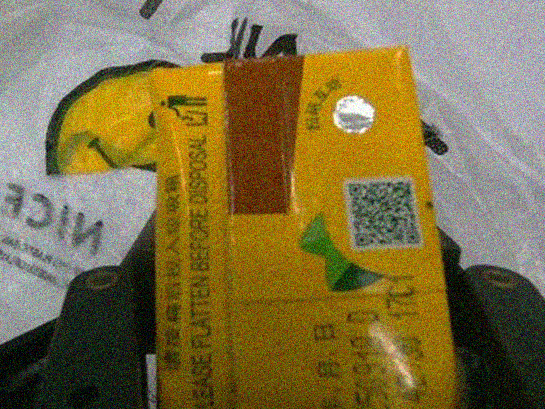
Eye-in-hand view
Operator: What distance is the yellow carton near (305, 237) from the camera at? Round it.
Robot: About 7 cm
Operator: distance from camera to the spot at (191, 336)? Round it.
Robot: About 7 cm
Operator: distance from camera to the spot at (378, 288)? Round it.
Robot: About 7 cm
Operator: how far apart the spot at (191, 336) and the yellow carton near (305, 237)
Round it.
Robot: About 3 cm
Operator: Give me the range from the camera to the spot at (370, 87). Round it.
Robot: About 7 cm
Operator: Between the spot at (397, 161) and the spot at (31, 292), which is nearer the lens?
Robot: The spot at (397, 161)
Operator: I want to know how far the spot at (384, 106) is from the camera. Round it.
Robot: About 7 cm
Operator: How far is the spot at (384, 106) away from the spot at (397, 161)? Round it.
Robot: About 1 cm
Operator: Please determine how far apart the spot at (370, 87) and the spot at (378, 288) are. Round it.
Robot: About 4 cm
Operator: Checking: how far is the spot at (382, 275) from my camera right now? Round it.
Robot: About 7 cm
